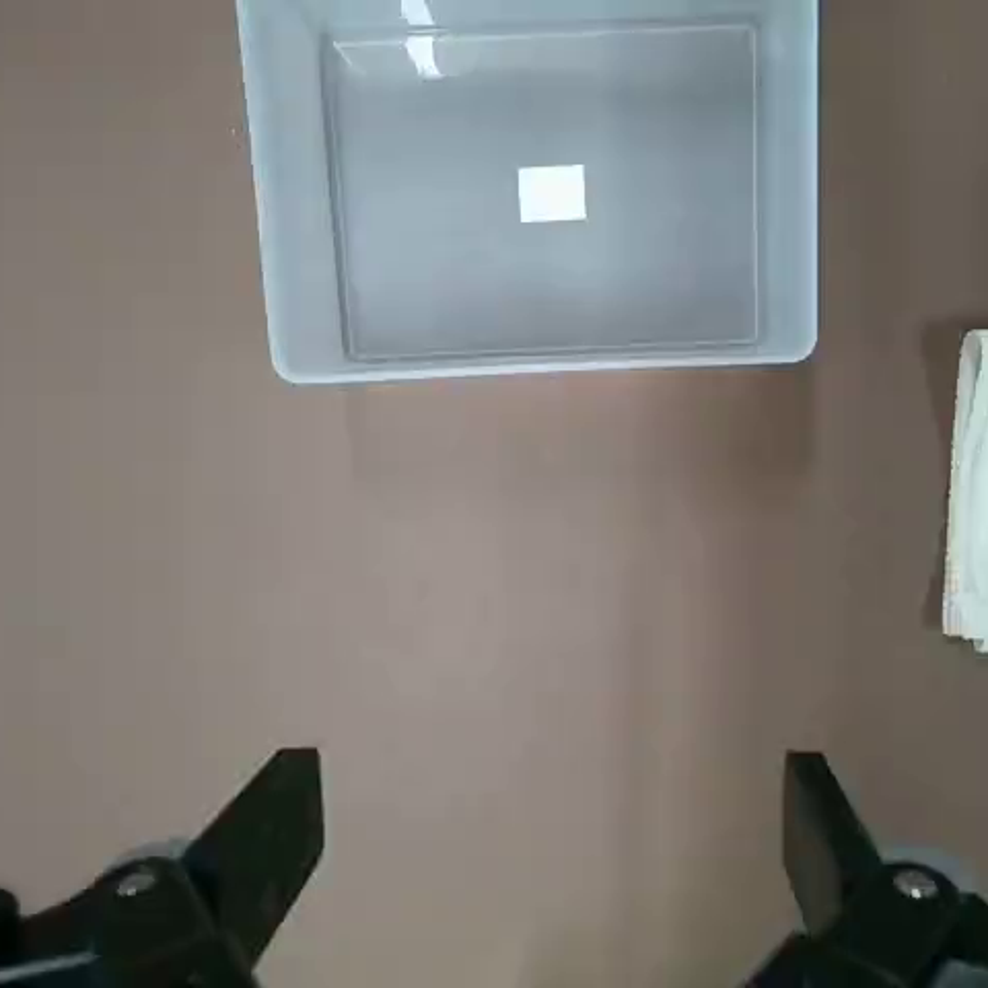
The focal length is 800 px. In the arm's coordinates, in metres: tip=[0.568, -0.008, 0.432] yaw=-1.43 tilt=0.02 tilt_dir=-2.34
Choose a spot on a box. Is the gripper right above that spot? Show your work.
Box: at (534, 365)
Where the gripper would land: (591, 490)
Gap right in the picture ≈ -0.032 m
Gap up in the picture ≈ 0.087 m
Picture right, in the arm's axes = (cos(yaw), sin(yaw)) = (cos(-1.43), sin(-1.43)) = (0.140, -0.990)
Picture up, in the arm's axes = (-sin(yaw), cos(yaw)) = (0.990, 0.140)
Move = gap right * picture right + gap up * picture up = -0.032 * (0.140, -0.990) + 0.087 * (0.990, 0.140) = (0.082, 0.044) m
Target = tip + move = (0.568, -0.008) + (0.082, 0.044) = (0.650, 0.036) m
Length of the move = sqrt(0.082^2 + 0.044^2) = 0.093 m
Lined up (within 0.02 m)? 0.093 >= 0.02, so no
